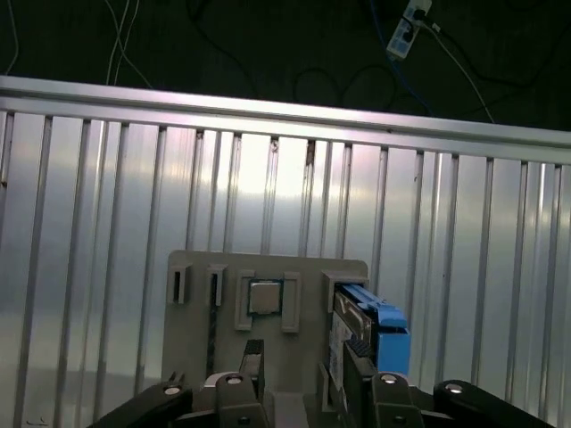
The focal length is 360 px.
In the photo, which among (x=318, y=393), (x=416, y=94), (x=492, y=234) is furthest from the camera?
(x=416, y=94)

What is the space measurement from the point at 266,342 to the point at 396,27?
126.1 centimetres

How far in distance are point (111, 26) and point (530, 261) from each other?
1383 millimetres

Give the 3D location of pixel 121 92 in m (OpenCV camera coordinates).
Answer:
(-0.172, -0.134, 0.373)

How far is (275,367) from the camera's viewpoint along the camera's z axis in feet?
1.20

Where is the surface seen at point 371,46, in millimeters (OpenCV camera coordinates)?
(310, -602, 1236)

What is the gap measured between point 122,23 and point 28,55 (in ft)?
1.10

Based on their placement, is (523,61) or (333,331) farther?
(523,61)

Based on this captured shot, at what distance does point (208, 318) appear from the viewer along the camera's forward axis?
36.2cm

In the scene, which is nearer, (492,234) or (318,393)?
(318,393)

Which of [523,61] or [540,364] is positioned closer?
[540,364]

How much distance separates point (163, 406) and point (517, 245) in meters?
0.42

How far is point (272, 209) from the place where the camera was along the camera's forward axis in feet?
1.25

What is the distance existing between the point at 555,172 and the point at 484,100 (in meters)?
1.03

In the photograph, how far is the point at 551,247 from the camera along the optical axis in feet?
1.29

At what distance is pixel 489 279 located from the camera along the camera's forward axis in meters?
0.39

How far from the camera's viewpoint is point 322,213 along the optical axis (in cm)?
38.3

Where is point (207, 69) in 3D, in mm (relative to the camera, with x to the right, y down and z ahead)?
(-261, -509, 1212)

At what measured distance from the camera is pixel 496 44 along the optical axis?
1.26 meters

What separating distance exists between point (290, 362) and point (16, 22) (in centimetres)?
147.6

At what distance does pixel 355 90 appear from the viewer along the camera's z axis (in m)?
1.24

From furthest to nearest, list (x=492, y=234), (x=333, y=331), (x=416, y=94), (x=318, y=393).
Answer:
(x=416, y=94)
(x=492, y=234)
(x=318, y=393)
(x=333, y=331)

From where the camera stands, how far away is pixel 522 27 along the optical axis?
1.27 metres
